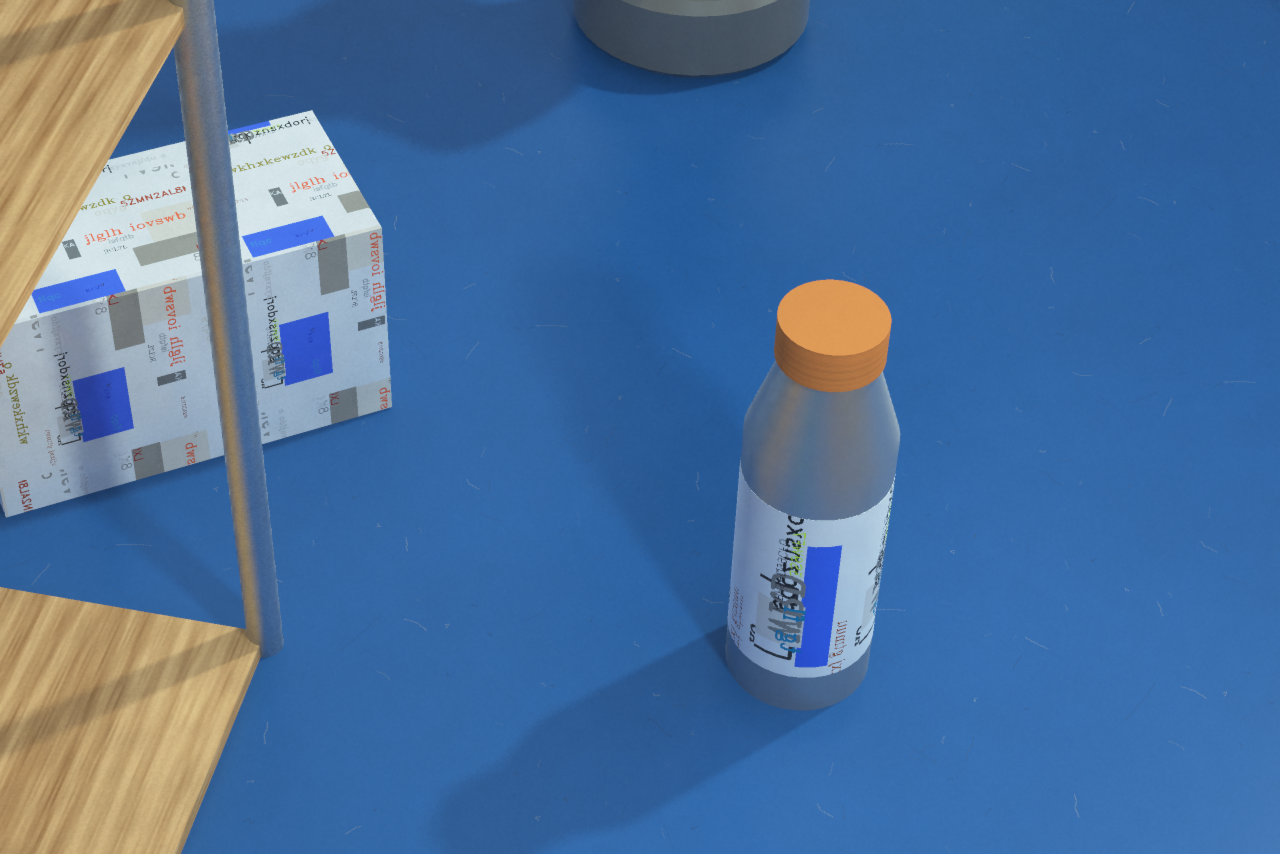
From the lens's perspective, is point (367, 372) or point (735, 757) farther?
point (367, 372)

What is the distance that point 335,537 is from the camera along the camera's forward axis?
0.773 meters

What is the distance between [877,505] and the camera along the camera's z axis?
67.7 centimetres

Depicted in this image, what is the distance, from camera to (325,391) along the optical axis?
79.7 centimetres

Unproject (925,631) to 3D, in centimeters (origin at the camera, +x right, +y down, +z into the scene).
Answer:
(8.7, 6.2, 75.2)

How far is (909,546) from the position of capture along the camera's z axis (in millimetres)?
777

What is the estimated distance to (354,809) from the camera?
2.289 ft

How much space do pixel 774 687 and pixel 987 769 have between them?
6.6 centimetres

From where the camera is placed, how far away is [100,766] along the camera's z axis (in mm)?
699

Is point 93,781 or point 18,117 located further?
point 93,781

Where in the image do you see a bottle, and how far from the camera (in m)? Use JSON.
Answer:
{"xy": [814, 501], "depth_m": 0.667}

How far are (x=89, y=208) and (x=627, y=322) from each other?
0.189m

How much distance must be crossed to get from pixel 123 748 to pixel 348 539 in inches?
4.11

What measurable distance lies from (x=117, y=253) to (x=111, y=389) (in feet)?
0.139

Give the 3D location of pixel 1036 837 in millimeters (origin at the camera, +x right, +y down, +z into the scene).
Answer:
(112, 116, 697)

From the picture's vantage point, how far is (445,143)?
3.009 ft

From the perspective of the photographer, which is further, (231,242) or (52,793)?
(52,793)

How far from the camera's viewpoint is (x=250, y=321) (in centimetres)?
76.3
